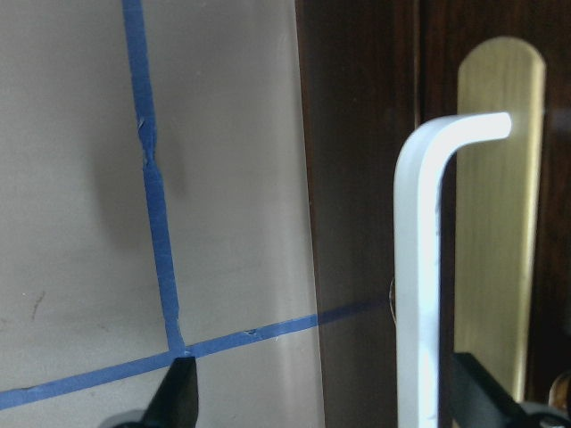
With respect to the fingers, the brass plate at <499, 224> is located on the right.
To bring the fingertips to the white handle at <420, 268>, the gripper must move 0.03 metres right, 0.05 metres up and 0.03 metres back.
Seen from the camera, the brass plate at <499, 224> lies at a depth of 0.13 metres.
